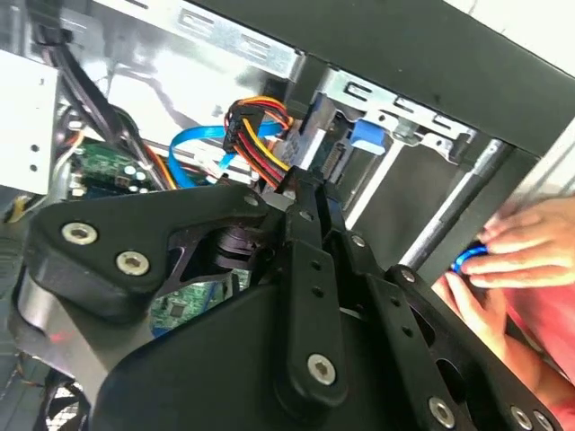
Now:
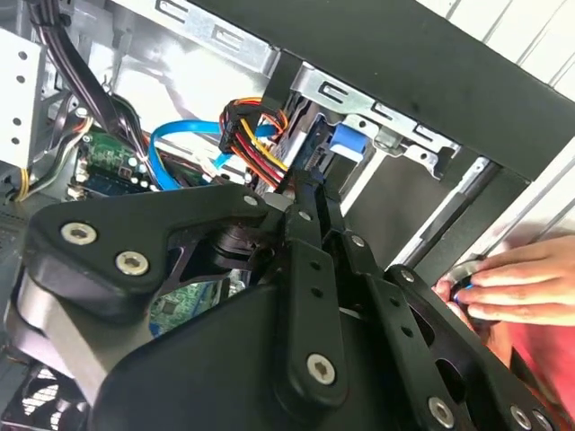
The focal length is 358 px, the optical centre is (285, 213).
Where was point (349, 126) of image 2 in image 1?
[368, 121]
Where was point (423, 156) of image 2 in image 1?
[438, 143]
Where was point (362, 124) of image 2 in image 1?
[382, 118]
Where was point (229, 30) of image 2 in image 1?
[255, 38]
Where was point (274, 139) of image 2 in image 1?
[280, 136]
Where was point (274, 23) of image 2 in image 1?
[300, 29]
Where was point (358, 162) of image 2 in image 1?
[377, 155]
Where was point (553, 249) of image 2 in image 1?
[540, 212]
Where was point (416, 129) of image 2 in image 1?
[435, 119]
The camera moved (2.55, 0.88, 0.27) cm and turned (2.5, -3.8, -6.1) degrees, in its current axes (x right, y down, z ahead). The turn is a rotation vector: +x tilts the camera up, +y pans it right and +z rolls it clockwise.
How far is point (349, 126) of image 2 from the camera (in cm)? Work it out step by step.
Match in image 1: (368, 121)
Lens distortion: small
With the camera's turn undone = (368, 121) rotated by (-2.5, 3.8, 6.1) degrees = (401, 147)
Disparity in x = 401 - 349 = 52 px
Pixels from centre = 401 - 285 = 116 px
Depth = (focal length × move right - pixels from centre × move ahead) / disparity = (358 × 2.55 - 116 × 0.27) / 52 = (912.9 - 31.32) / 52 = 881.58 / 52 = 17.0 cm
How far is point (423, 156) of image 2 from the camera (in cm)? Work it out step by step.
Match in image 1: (438, 143)
Lens distortion: small
With the camera's turn undone = (438, 143) rotated by (-2.5, 3.8, 6.1) degrees = (472, 175)
Disparity in x = 472 - 423 = 49 px
Pixels from centre = 472 - 285 = 187 px
Depth = (focal length × move right - pixels from centre × move ahead) / disparity = (358 × 2.55 - 187 × 0.27) / 49 = (912.9 - 50.49) / 49 = 862.41 / 49 = 17.6 cm
